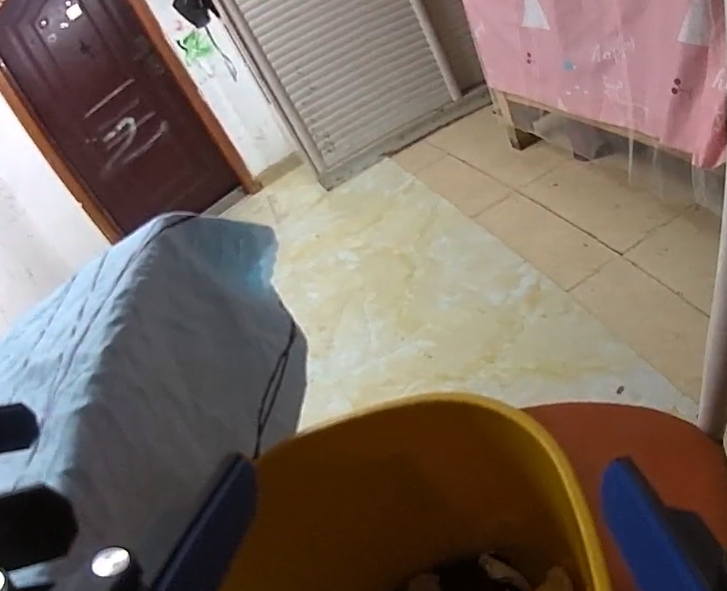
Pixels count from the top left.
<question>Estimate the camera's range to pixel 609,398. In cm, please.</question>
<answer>Approx. 87.6 centimeters</answer>
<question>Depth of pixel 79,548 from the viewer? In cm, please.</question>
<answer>Approx. 15.9 centimeters</answer>
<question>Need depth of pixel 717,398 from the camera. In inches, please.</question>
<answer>Approx. 12.9 inches</answer>
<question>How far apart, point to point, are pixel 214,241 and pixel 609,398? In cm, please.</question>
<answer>Approx. 82.2 centimeters</answer>
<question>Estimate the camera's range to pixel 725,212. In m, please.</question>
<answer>Approx. 0.247 meters</answer>
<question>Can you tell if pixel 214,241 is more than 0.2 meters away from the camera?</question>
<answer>Yes</answer>
